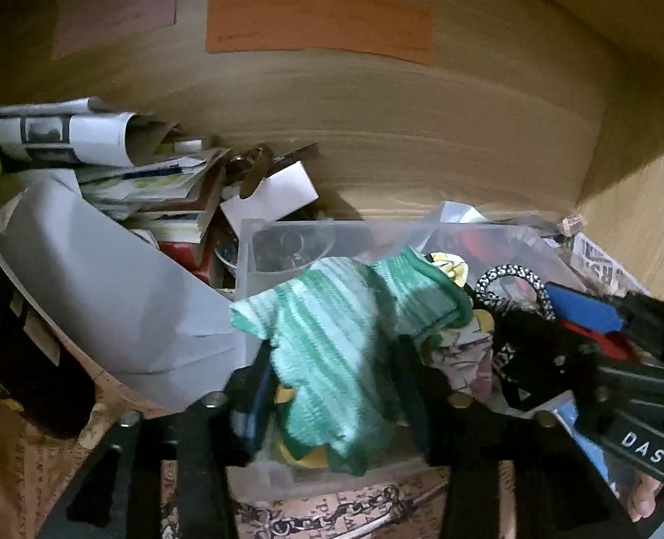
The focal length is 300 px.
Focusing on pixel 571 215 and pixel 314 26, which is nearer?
pixel 314 26

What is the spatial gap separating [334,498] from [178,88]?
33.4 cm

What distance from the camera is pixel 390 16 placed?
197 mm

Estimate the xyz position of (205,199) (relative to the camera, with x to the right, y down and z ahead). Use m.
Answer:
(-0.088, -0.049, 0.193)

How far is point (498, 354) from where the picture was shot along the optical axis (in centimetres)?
13.1

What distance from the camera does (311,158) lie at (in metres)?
0.282

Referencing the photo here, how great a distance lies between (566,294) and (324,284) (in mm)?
141

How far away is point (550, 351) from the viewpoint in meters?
0.107

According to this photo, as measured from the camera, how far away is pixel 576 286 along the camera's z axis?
18.6cm

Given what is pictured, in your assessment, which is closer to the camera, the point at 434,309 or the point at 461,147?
the point at 434,309

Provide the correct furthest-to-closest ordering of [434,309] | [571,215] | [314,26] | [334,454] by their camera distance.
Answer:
[571,215] > [314,26] > [434,309] > [334,454]

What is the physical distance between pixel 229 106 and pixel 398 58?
0.164 m

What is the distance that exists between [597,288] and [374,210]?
329 millimetres

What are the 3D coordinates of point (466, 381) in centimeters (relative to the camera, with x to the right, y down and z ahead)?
(5.9, 4.9, 11.7)

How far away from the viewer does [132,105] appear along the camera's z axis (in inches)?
8.17

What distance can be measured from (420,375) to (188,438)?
2.76 inches

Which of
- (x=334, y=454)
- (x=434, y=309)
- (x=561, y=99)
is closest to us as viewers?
(x=334, y=454)

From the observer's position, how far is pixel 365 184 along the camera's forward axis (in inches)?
12.19

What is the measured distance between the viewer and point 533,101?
25.8 centimetres

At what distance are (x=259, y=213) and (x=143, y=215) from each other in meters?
0.090

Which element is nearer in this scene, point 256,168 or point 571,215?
point 256,168

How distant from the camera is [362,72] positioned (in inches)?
9.16

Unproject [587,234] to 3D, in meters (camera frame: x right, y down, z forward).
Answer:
(0.405, -0.056, 0.346)
